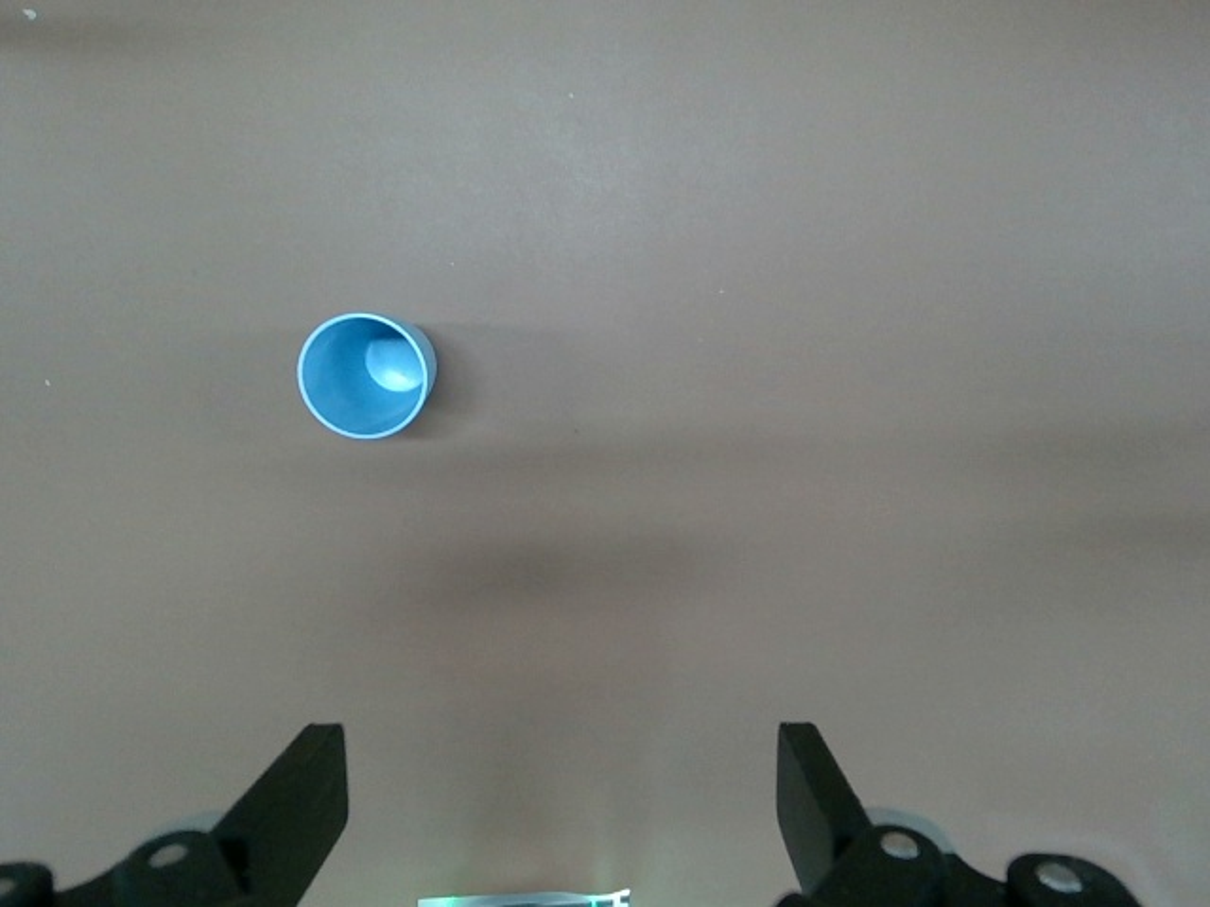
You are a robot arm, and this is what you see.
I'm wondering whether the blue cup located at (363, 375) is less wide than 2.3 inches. no
